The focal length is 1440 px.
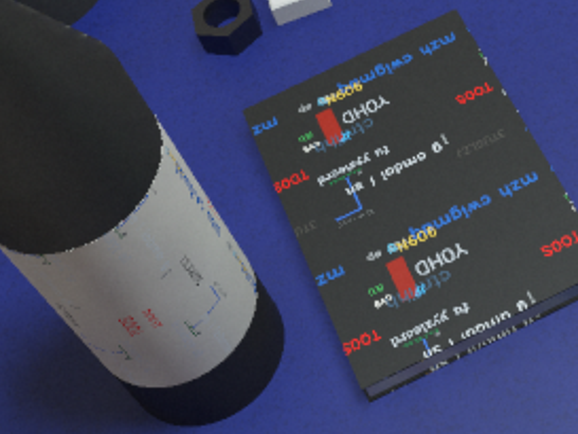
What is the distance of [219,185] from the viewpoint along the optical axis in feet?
2.385

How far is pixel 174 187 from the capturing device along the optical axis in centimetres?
55.6

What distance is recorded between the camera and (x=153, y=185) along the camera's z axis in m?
0.541

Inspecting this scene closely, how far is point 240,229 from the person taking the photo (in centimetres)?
70.8

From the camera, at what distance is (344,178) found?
0.688 m

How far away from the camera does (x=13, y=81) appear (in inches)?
19.22

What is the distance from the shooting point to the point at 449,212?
0.659 metres
